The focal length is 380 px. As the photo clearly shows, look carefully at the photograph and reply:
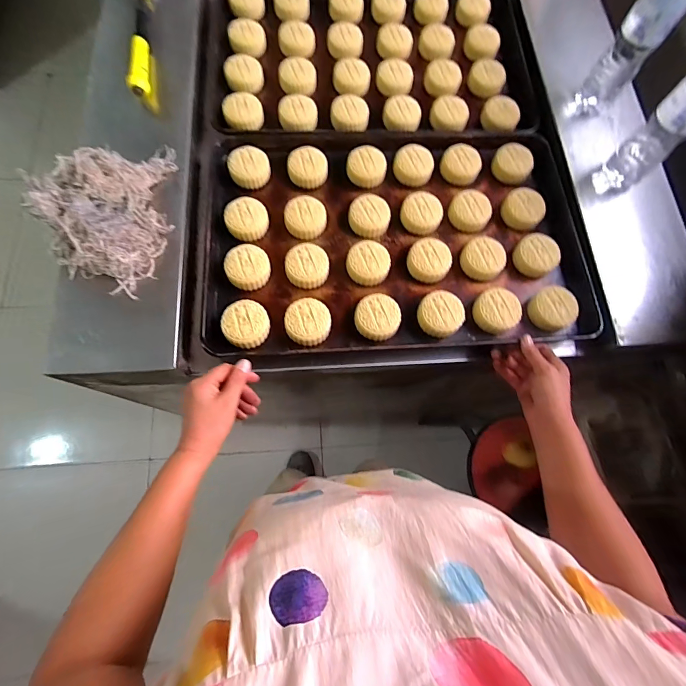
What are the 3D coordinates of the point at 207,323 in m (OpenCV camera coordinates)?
(-0.196, -0.028, 0.545)

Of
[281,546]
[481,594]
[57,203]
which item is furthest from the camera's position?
[57,203]

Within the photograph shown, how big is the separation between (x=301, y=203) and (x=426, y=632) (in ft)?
1.861

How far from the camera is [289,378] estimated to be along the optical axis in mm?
1356

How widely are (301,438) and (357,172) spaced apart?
3.219 ft

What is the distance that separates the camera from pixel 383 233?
0.629 metres

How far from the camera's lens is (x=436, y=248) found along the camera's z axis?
0.594 m

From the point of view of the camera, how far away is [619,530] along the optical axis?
40.7 cm

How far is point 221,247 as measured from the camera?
607mm

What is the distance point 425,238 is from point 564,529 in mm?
434

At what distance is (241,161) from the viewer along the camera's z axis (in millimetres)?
630

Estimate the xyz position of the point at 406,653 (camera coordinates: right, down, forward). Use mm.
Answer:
(35, 172, 209)

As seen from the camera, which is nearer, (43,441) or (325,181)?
(325,181)

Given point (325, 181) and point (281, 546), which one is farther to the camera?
point (325, 181)

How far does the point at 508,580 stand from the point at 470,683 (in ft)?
0.215

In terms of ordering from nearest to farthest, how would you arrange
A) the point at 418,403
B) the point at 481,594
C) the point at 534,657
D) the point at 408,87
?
the point at 534,657
the point at 481,594
the point at 408,87
the point at 418,403

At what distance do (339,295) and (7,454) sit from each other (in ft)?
4.969

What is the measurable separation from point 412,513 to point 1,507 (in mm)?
1700

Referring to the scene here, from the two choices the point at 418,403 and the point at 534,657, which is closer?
the point at 534,657

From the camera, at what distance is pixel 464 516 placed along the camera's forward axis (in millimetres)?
293

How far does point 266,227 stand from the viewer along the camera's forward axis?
0.616m

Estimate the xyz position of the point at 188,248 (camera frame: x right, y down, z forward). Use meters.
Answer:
(-0.245, -0.149, 0.597)

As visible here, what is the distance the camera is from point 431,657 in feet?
0.689
